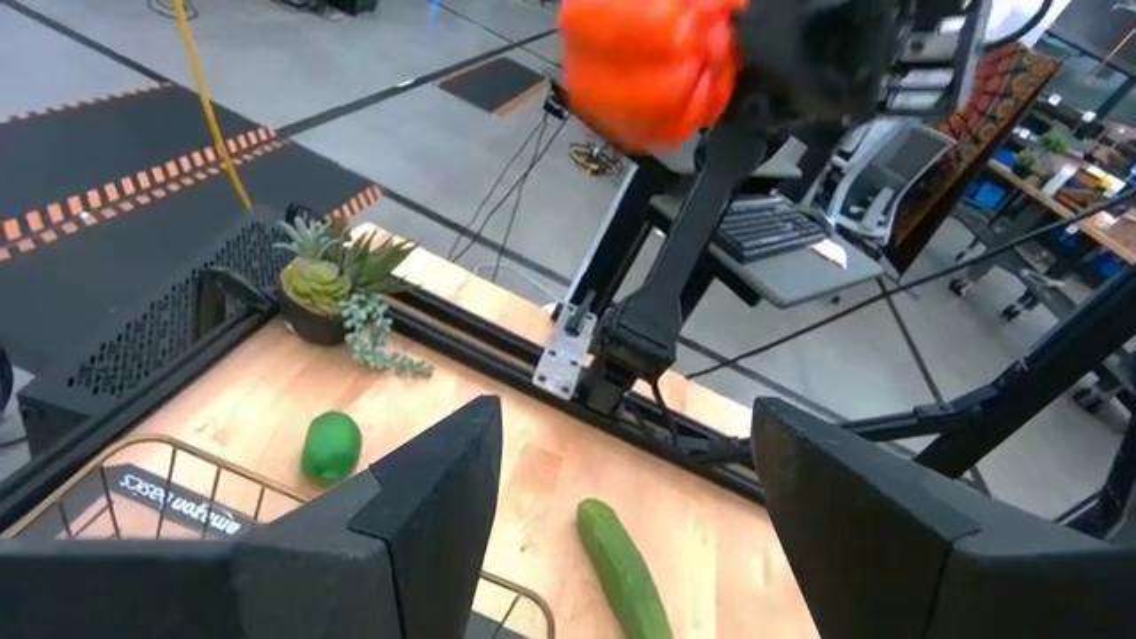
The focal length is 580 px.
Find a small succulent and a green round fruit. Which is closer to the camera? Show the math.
Small succulent: pixel (313, 281), depth ≈ 56.4 cm
Green round fruit: pixel (332, 442), depth ≈ 47.4 cm
Comparison: 47.4 < 56.4
Closer to the camera: green round fruit
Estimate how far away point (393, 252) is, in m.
0.60
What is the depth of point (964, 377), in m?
3.56
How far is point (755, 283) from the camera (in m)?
1.05
